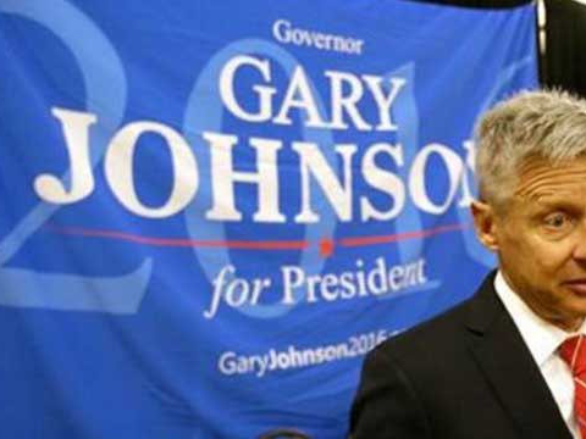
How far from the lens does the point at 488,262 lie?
227 centimetres

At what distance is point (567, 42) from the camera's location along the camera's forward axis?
9.09 ft

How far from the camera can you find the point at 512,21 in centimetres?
241

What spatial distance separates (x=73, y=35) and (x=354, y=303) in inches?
43.1

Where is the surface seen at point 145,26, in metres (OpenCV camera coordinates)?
(-0.38, -0.50, 1.61)

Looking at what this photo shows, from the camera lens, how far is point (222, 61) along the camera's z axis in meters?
1.72

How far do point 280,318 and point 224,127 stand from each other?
57 centimetres

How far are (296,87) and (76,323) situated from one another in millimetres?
898

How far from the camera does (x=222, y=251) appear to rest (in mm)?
1704

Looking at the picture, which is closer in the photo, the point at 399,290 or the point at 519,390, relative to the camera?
the point at 519,390

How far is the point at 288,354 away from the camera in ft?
5.91

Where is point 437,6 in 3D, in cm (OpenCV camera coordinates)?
(52, -76, 219)

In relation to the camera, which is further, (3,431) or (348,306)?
(348,306)

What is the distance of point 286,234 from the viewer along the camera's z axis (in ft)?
5.94

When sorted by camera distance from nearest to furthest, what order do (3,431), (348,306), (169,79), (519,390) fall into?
1. (519,390)
2. (3,431)
3. (169,79)
4. (348,306)

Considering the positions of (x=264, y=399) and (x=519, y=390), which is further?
(x=264, y=399)

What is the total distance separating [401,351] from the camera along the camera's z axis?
2.85 feet

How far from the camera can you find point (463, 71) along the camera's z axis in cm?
225

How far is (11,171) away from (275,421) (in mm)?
962

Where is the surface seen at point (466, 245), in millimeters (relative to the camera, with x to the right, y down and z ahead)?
(628, 95, 2213)

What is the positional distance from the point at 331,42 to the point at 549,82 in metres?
1.26

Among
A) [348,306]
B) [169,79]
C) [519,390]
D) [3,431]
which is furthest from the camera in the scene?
[348,306]

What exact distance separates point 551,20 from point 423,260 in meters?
1.36
